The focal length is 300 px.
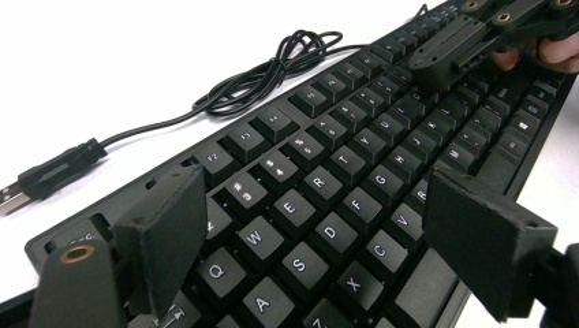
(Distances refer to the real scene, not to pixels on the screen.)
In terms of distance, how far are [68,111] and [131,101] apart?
3.2cm

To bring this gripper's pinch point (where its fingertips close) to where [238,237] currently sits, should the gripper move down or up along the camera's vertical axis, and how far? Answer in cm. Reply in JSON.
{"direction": "down", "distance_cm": 2.0}

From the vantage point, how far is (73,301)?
4.7 centimetres

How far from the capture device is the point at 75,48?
19.5 centimetres

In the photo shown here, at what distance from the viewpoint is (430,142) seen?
6.29 inches

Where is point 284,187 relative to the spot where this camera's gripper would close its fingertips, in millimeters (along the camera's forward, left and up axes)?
(18, 12, -3)

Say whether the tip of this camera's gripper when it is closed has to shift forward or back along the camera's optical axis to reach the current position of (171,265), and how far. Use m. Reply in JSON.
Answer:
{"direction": "back", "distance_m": 0.043}

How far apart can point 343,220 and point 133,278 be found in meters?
0.083

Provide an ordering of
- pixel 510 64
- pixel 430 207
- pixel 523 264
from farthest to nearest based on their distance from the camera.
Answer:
pixel 510 64
pixel 430 207
pixel 523 264

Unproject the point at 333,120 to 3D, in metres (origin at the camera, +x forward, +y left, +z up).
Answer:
(0.157, -0.023, 0.023)

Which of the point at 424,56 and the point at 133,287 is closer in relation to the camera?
the point at 133,287

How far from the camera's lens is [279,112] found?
0.506 ft

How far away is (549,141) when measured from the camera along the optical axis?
20.2 cm

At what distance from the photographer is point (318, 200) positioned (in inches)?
5.10

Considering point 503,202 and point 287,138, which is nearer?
point 503,202

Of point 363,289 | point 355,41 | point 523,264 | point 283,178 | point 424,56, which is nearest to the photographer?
point 523,264

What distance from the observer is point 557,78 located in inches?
8.90

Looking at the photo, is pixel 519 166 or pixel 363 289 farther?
pixel 519 166

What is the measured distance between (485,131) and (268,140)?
5.07 inches

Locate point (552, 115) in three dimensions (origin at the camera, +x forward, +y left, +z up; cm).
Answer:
(20.1, -18.0, 3.3)

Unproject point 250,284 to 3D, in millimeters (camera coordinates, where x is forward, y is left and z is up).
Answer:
(106, 14, -43)

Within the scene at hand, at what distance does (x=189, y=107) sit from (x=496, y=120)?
188mm

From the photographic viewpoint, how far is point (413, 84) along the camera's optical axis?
0.194 meters

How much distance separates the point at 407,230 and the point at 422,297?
27mm

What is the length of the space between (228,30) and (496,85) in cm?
20.4

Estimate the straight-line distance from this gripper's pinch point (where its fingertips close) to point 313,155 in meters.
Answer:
0.030

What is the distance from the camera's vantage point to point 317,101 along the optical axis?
163 mm
